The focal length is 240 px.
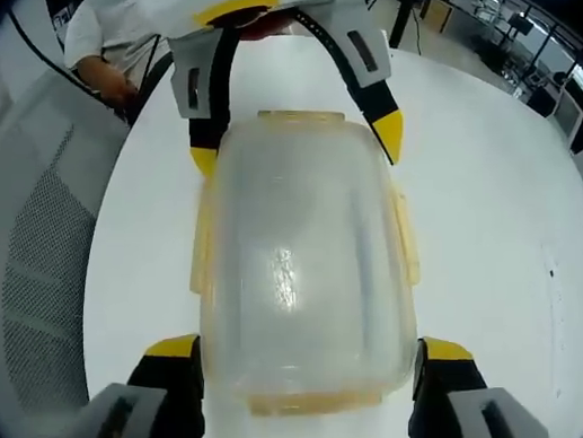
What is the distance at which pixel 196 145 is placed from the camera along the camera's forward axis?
152 mm

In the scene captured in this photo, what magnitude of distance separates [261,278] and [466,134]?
1.143ft

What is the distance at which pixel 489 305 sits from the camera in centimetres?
16.7

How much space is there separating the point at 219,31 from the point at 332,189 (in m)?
0.130

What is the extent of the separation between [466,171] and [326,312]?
0.254 m

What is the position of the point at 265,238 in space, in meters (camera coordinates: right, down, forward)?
(-0.018, 0.014, 0.162)

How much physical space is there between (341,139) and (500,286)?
0.755ft

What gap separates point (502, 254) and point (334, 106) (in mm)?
274

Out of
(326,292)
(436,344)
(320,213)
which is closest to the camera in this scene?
(436,344)

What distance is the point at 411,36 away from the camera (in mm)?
1938

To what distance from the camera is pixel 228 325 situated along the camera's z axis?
0.133 m

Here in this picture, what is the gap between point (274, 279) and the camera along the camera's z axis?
151 millimetres

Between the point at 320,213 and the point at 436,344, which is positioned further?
the point at 320,213

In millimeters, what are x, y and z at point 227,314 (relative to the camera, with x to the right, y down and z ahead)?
(-41, 59, 137)

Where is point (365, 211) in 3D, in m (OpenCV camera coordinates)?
(0.053, -0.005, 0.164)

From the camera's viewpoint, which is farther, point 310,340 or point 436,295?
point 436,295

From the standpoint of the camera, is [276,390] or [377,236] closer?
[276,390]

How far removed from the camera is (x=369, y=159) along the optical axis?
17.1cm

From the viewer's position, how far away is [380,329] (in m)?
0.127

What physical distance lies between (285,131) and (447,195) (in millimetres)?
186

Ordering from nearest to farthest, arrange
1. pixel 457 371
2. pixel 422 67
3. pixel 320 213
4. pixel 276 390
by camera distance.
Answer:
pixel 457 371 → pixel 276 390 → pixel 320 213 → pixel 422 67

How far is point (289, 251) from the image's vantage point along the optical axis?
0.159m

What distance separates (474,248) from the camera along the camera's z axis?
194 millimetres
